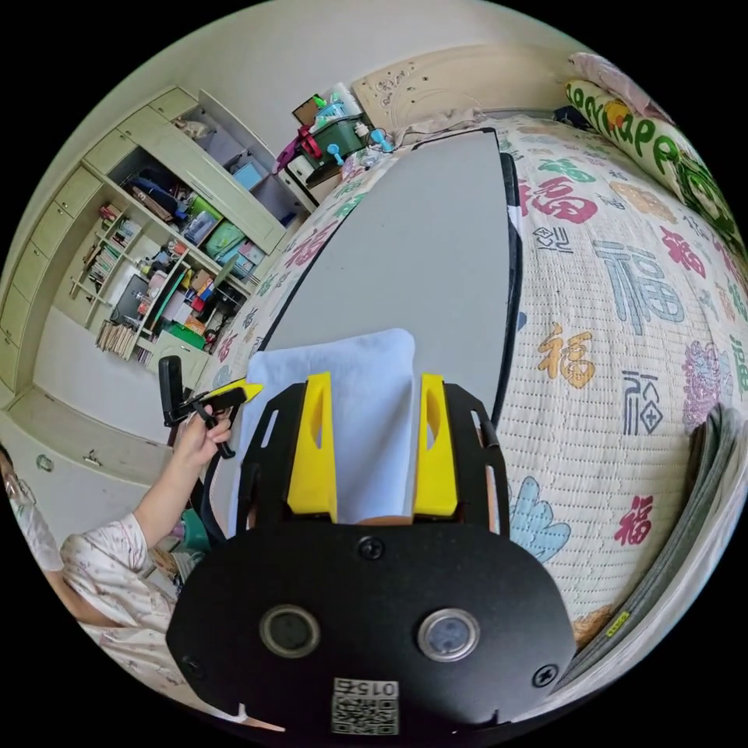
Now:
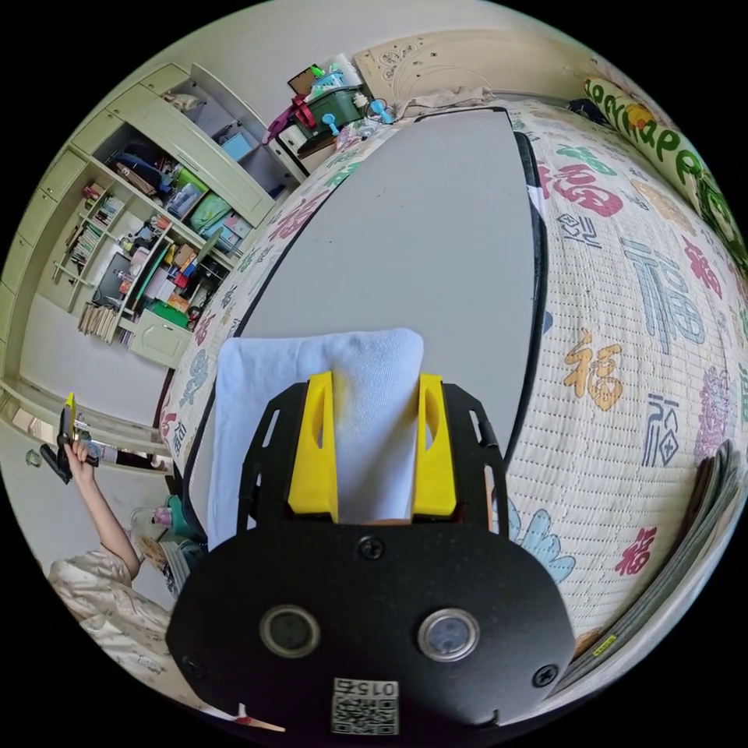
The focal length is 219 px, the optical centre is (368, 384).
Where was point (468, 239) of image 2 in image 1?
[455, 260]
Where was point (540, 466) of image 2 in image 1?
[523, 438]
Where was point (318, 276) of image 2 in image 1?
[332, 298]
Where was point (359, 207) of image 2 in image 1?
[365, 237]
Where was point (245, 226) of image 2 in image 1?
[259, 253]
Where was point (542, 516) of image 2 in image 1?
[530, 483]
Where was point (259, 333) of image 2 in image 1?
[282, 346]
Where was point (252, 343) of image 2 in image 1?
[277, 353]
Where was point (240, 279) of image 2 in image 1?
[260, 302]
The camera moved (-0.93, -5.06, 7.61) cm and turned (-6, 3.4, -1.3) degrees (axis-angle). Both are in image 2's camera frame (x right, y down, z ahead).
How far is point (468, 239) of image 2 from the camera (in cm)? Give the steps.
Same point in image 1: (455, 260)
Lens distortion: too large to triangulate
Depth by eye ≈ 35.4 cm
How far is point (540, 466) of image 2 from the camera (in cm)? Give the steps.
Same point in image 1: (523, 438)
Lens distortion: too large to triangulate
Depth by eye ≈ 22.2 cm
